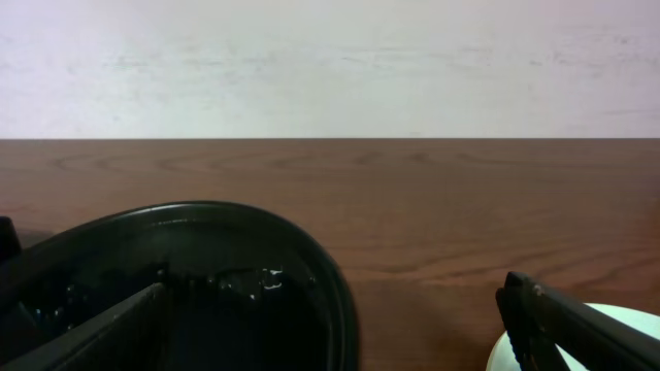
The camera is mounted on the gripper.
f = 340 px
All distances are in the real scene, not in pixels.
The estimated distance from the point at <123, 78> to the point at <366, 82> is 41.9cm.
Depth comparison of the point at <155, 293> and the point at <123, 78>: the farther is the point at <123, 78>.
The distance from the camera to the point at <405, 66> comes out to 54.1cm.
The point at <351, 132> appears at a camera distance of 60.2cm.
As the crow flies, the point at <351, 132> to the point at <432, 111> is 14.5cm.
